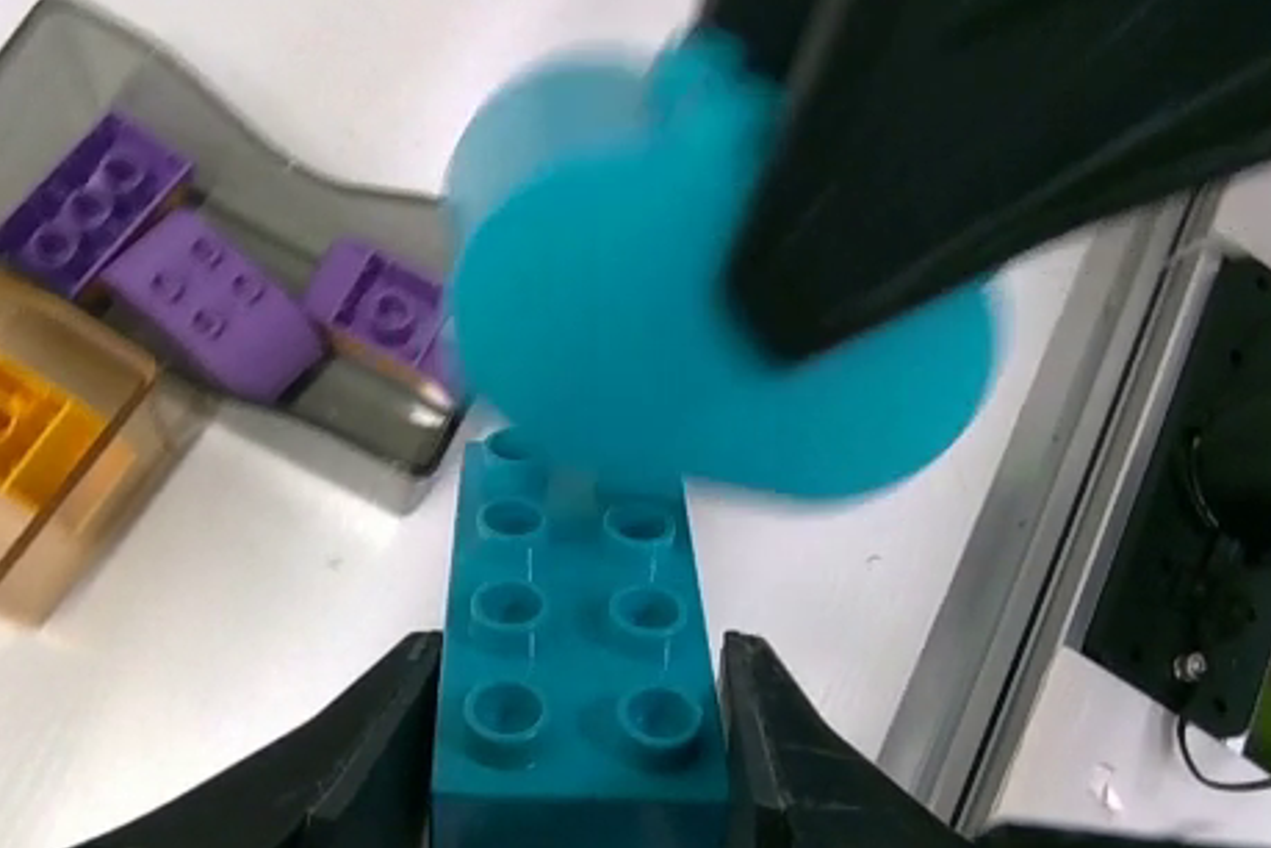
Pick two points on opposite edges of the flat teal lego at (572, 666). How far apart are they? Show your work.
Actual size ~ 3.1 cm
Edges: (441, 666), (713, 666)
Size in pixels = 713 - 441 = 272 px
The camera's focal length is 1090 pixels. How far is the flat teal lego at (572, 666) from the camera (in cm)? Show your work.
Depth = focal length * actual size / size in pixels = 1090 * 3.1 / 272 = 12.4 cm
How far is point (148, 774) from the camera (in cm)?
32.5
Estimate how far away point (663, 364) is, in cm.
11.8
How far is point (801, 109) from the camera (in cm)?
9.9
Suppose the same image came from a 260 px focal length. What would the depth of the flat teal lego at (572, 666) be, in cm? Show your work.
Depth = focal length * actual size / size in pixels = 260 * 3.1 / 272 = 3.0 cm
